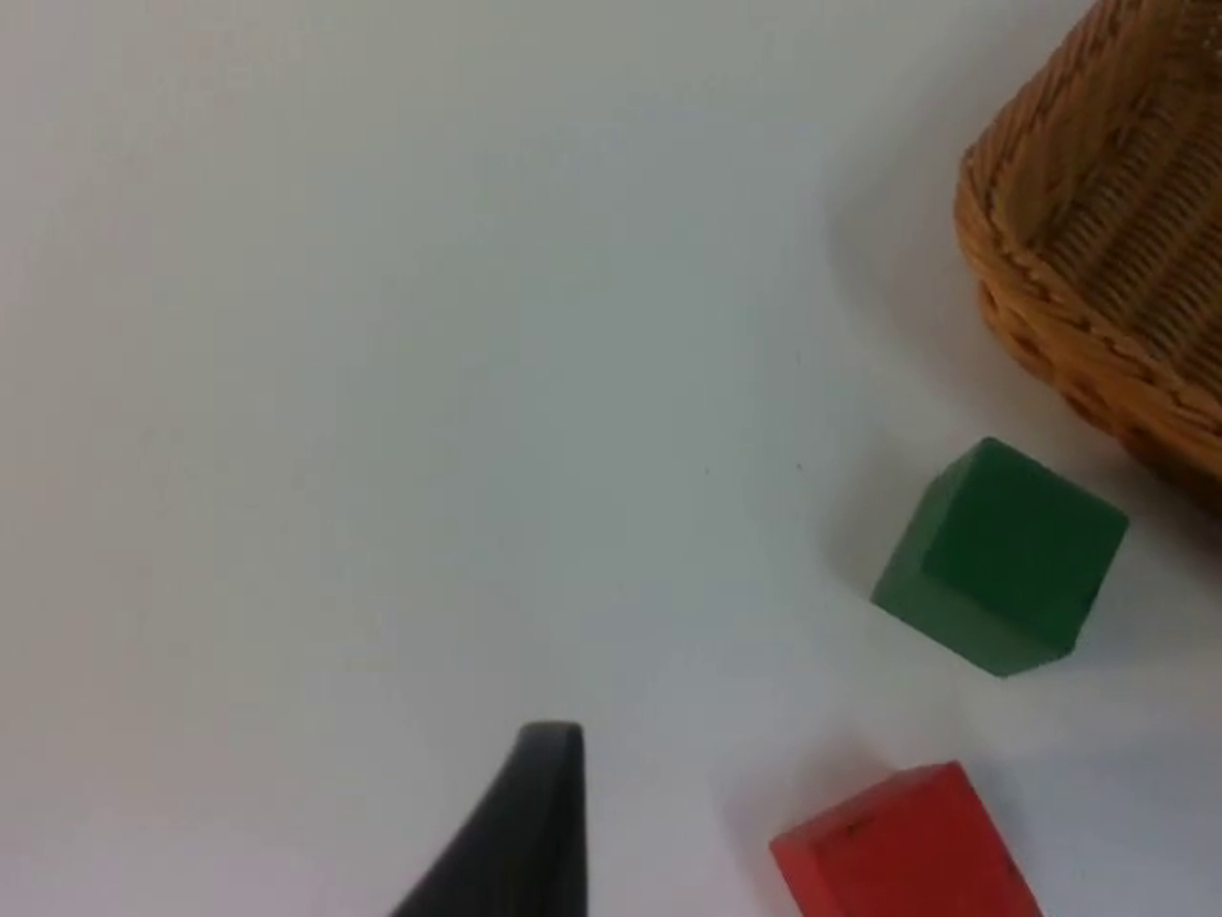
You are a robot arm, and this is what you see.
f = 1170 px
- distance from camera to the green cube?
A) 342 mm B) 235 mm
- A
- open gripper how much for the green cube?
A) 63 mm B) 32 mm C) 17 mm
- A
